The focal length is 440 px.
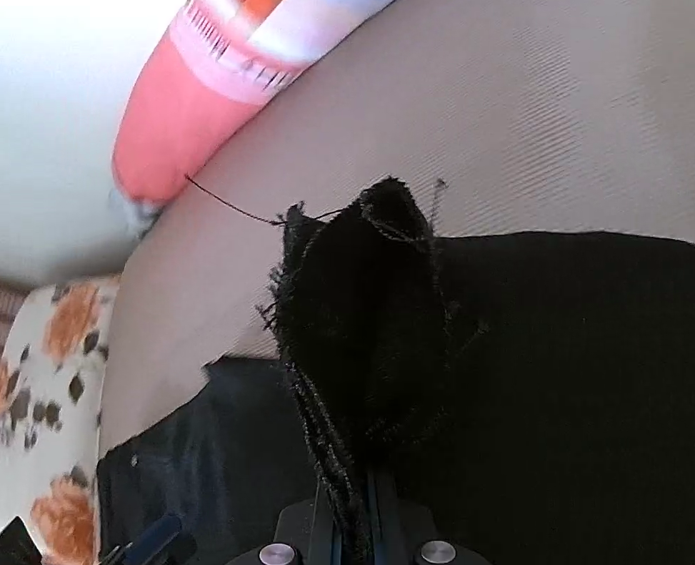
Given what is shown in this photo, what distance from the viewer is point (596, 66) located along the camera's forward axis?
0.191m

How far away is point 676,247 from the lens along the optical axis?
14.0 cm

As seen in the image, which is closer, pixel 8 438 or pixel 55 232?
pixel 8 438

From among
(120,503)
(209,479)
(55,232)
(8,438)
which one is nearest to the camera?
(209,479)

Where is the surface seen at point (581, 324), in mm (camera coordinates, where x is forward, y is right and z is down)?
(161, 95, 14)

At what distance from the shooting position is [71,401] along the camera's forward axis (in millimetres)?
693

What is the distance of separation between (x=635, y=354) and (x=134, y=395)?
600mm

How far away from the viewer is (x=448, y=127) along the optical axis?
26.1 cm

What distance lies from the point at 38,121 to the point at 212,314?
506 millimetres

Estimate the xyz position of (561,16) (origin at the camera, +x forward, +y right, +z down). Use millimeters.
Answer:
(217, 130, -174)

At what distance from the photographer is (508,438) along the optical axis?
0.537 feet

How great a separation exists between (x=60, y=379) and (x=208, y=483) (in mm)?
606

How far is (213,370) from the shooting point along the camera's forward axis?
346 millimetres

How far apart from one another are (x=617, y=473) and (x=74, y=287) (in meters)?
1.008

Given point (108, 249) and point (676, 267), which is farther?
point (108, 249)

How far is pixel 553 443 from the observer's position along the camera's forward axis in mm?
149

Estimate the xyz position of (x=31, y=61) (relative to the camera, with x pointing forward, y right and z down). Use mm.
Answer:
(457, -449, -345)

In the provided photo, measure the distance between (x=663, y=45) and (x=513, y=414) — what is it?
0.207m

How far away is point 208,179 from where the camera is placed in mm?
564

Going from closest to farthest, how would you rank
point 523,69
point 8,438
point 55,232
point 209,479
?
point 523,69
point 209,479
point 8,438
point 55,232

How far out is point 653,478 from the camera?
0.115 metres

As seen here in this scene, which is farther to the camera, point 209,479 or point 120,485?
point 120,485

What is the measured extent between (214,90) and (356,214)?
1.315ft
